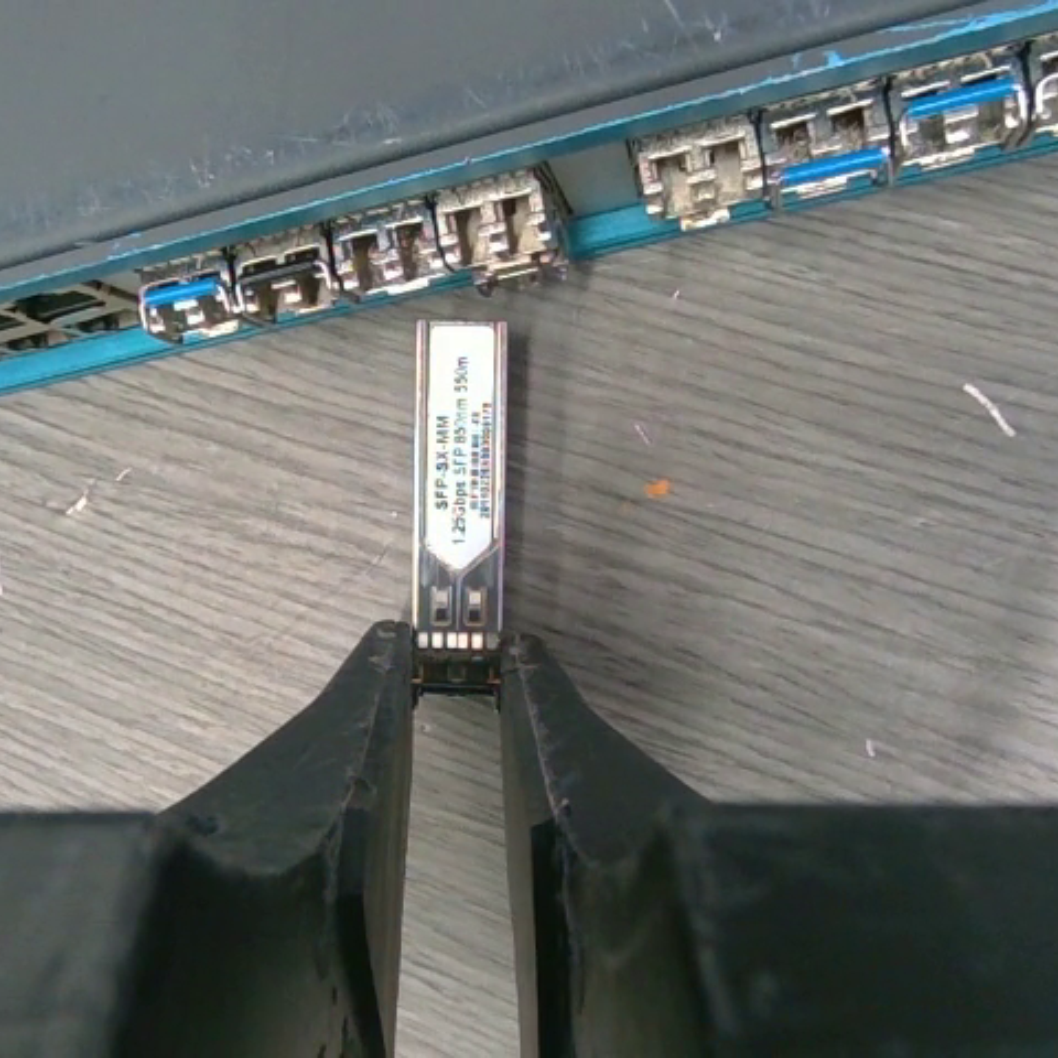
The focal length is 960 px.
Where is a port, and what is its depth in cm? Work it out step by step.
Position in the image: (823, 131)
Edges: (766, 155), (889, 130)
Apparent span = √((889 − 766)² + (155 − 130)²) = 126 px
Actual span ≈ 1.3 cm
Depth = focal length × actual span ÷ apparent span = 960 × 1.3 ÷ 126 = 9.9 cm
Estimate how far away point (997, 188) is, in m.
0.133
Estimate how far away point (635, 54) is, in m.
0.102
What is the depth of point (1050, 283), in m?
0.131
